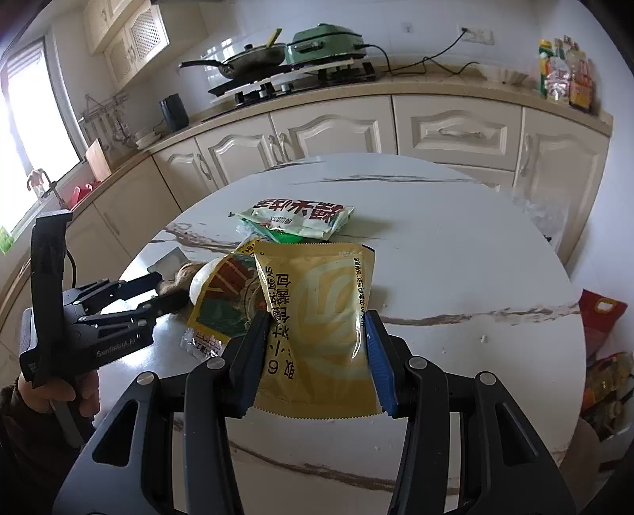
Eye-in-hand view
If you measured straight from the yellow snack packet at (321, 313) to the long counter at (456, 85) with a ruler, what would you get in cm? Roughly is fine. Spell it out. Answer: seventy centimetres
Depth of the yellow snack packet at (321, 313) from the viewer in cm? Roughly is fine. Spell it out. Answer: twelve centimetres
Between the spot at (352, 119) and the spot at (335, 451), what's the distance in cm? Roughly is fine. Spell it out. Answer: seventy-six centimetres
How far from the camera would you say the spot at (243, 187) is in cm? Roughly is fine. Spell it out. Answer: forty centimetres
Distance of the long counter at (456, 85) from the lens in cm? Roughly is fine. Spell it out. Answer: forty-six centimetres
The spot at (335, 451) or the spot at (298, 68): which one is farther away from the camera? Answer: the spot at (298, 68)
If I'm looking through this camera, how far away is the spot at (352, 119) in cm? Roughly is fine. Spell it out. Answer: sixty-five centimetres
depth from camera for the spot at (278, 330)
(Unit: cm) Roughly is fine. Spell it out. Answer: twelve centimetres
